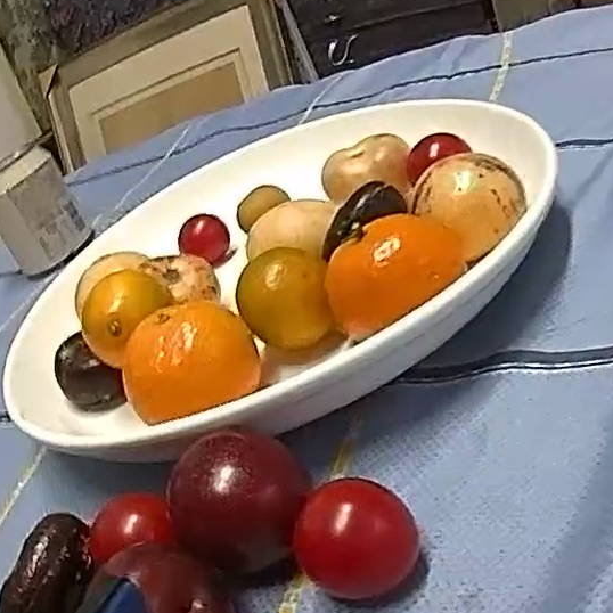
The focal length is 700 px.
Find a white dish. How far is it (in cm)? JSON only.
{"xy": [330, 383], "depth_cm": 19.6}
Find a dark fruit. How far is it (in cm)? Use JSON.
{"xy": [235, 487], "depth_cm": 17.7}
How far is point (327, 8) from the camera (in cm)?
124.2
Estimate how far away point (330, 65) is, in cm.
133.1
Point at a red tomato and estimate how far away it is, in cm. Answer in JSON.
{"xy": [356, 532], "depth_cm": 16.5}
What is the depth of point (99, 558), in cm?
18.6
